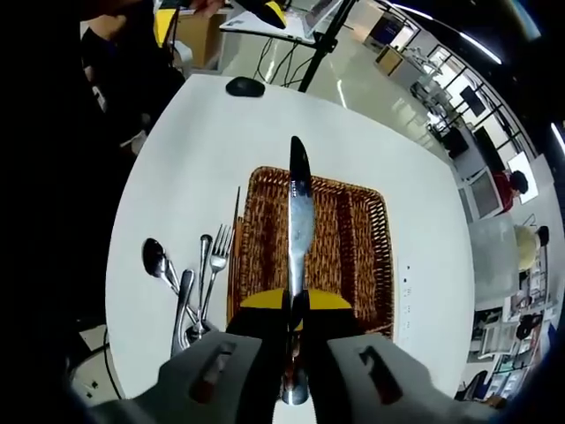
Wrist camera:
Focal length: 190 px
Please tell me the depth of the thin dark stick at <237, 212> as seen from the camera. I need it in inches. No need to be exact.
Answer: 12 inches
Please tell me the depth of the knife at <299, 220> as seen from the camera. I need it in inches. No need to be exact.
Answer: 5 inches
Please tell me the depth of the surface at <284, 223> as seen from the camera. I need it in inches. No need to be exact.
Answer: 12 inches
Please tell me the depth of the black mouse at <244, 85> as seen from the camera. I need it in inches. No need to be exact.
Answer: 15 inches
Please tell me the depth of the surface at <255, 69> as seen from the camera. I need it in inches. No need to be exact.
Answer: 71 inches
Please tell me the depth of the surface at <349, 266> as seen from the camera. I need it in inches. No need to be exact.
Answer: 11 inches
